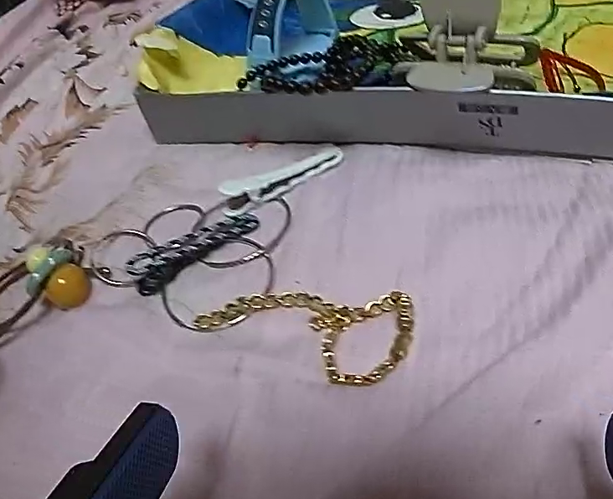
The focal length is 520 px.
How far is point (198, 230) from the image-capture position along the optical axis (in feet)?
0.700

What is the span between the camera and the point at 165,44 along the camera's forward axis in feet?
0.885

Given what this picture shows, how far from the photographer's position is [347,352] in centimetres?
15.6

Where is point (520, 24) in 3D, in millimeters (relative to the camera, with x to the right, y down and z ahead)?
(123, -137, 269)

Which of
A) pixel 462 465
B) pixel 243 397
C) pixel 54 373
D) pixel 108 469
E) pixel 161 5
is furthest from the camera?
pixel 161 5

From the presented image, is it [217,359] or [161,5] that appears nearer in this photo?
[217,359]

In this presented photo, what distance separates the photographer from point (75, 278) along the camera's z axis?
193mm

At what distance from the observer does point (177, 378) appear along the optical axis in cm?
16.4

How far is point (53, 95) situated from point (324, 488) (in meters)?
0.361

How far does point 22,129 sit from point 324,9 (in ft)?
0.766

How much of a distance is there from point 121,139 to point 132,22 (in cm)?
22.3

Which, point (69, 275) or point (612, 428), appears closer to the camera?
point (612, 428)

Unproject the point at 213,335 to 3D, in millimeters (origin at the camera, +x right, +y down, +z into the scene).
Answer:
(-32, 29, 174)

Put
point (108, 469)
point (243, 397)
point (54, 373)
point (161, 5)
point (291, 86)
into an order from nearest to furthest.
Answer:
point (108, 469) → point (243, 397) → point (54, 373) → point (291, 86) → point (161, 5)

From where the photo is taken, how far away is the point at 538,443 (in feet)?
0.390

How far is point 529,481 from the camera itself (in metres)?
0.113

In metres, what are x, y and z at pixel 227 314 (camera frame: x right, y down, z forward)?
(-0.028, 0.023, 0.179)

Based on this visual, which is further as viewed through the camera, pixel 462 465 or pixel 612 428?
pixel 462 465

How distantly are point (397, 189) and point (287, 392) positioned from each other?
0.302 ft

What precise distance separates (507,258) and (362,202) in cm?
6.2

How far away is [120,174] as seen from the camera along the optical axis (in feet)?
0.851

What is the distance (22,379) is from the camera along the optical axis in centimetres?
17.5
